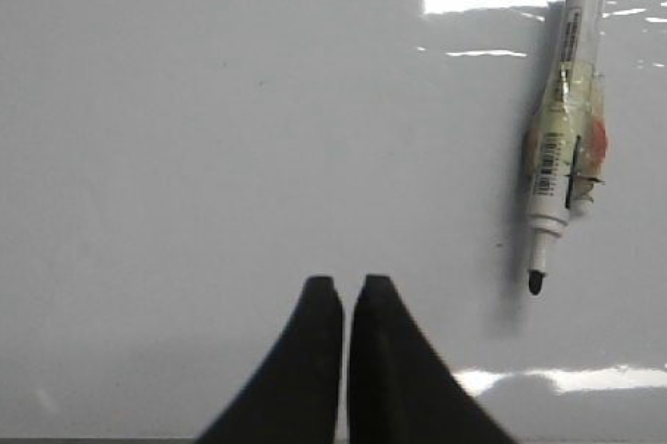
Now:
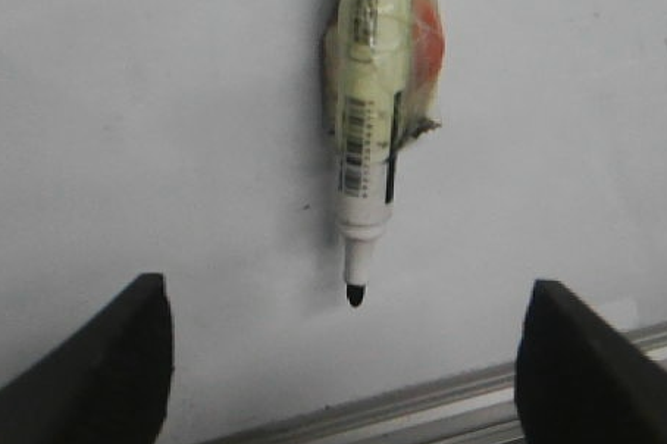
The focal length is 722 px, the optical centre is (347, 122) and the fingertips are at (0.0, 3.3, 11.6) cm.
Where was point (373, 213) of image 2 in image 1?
[556, 210]
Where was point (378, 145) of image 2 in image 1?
[563, 162]
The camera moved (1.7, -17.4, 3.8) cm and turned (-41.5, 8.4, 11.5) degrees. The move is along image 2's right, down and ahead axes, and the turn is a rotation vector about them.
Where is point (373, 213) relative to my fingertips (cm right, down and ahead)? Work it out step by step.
Same point in image 1: (556, 210)
Lens distortion: small
Corrected for the turn = (556, 210) rotated by (41.5, -8.4, -11.5) degrees = (429, -411)
Parallax in y = -411 - 213 = -624 px
Pixels from centre = -411 - 122 = -533 px
Depth = (focal length * move down - pixels from centre * move ahead) / parallax = (722 * (-17.4) - (-533) * 3.8) / (-624) = (-12562.8 - (-2025.4)) / (-624) = -10537.4 / (-624) = 16.9 cm
Right of the camera = (x - centre x) * depth / focal length = (373 - 347) * 16.9 / 722 = 0.6 cm
Down from the camera = (y - centre y) * depth / focal length = (213 - 122) * 16.9 / 722 = 2.1 cm
Offset = (right, down, depth) - fingertips = (0.6, 2.1, 16.9) - (0.0, 3.3, 11.6) = (0.6, -1.2, 5.3) cm
Would closing now pinch that exact spot? no
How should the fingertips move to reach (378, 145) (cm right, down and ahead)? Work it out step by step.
Same point in image 1: (563, 162)
Lens distortion: small
Corrected for the turn = (563, 162) rotated by (41.5, -8.4, -11.5) degrees = (434, -486)
Parallax in y = -486 - 145 = -631 px
Pixels from centre = -486 - 122 = -608 px
Depth = (focal length * move down - pixels from centre * move ahead) / parallax = (722 * (-17.4) - (-608) * 3.8) / (-631) = (-12562.8 - (-2310.4)) / (-631) = -10252.4 / (-631) = 16.2 cm
Right of the camera = (x - centre x) * depth / focal length = (378 - 347) * 16.2 / 722 = 0.7 cm
Down from the camera = (y - centre y) * depth / focal length = (145 - 122) * 16.2 / 722 = 0.5 cm
Offset = (right, down, depth) - fingertips = (0.7, 0.5, 16.2) - (0.0, 3.3, 11.6) = (0.7, -2.8, 4.6) cm
Would closing now pinch that exact spot? no
